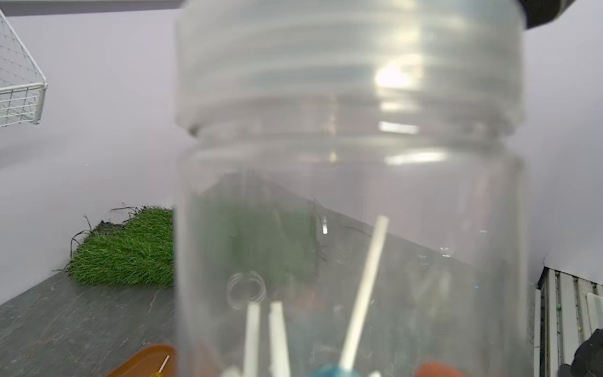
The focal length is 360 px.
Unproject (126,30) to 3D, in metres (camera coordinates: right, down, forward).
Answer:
(-0.291, -0.250, 0.646)

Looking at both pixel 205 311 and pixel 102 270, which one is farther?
pixel 102 270

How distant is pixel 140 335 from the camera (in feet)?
1.682

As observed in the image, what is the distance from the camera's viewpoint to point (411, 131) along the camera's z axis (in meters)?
0.060

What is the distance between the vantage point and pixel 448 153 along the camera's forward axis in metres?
0.063

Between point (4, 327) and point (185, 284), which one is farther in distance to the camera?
point (4, 327)

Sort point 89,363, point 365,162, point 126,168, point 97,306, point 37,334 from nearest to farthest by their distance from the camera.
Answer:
1. point 365,162
2. point 89,363
3. point 37,334
4. point 97,306
5. point 126,168

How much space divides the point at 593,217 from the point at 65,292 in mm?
863

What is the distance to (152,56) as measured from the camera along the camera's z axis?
0.696m

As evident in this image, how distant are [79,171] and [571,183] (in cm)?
82.8

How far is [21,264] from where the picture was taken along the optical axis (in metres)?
0.598

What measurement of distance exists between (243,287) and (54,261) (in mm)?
699

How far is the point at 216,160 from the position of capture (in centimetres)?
6.8

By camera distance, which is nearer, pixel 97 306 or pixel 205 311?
pixel 205 311

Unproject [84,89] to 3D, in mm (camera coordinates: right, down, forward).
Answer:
(-339, -147, 613)

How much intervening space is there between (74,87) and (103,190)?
0.560ft

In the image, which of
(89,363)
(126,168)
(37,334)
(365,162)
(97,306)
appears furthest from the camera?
(126,168)

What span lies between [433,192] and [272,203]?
0.096ft

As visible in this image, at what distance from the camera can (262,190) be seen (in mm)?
65

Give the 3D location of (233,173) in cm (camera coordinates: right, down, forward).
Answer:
(-1.2, -0.3, 6.7)

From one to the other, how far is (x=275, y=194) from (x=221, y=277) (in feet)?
0.054

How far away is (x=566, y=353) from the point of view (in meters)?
0.487

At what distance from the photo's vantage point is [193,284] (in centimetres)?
6.6
